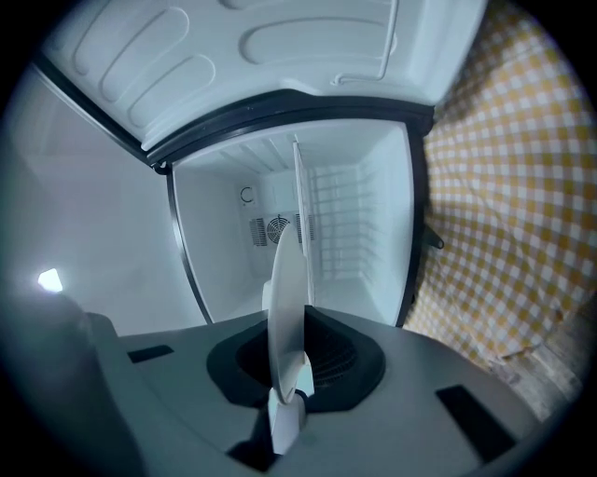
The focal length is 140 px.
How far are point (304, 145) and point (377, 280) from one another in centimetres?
33.8

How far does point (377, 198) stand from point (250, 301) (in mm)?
416

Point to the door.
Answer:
(262, 57)

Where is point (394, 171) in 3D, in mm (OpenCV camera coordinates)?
(163, -113, 200)

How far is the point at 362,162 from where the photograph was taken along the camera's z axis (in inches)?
12.53

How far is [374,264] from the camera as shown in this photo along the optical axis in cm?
33.1

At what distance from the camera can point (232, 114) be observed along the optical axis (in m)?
0.123

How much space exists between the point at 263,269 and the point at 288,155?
0.354 meters

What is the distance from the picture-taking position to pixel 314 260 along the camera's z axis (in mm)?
437

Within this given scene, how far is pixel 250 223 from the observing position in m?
0.429

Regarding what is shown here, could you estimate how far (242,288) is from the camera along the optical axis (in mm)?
413

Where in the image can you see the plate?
(287, 299)

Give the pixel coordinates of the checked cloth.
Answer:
(504, 206)

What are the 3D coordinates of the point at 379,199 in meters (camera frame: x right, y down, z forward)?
(0.177, -0.084, 0.277)

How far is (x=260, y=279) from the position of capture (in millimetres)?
471

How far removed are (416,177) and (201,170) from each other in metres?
0.396

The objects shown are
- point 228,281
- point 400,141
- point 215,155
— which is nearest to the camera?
point 400,141

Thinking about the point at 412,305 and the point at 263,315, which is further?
the point at 412,305

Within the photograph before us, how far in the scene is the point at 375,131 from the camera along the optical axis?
17.3 centimetres

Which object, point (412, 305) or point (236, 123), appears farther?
point (412, 305)
